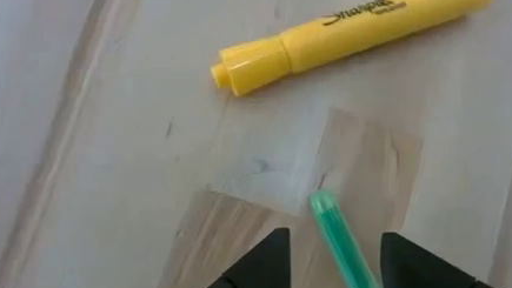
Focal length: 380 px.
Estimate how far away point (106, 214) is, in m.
0.138
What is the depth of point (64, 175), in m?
0.137
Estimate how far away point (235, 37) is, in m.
0.150
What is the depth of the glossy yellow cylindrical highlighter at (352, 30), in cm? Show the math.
True size ≈ 1.6 cm
Edge pixels: (346, 10), (360, 52)
Apparent size = √((360 - 346)² + (52 - 10)²) = 44 px
Depth = focal length · true size / apparent size = 380 · 1.6 / 44 = 13.8 cm
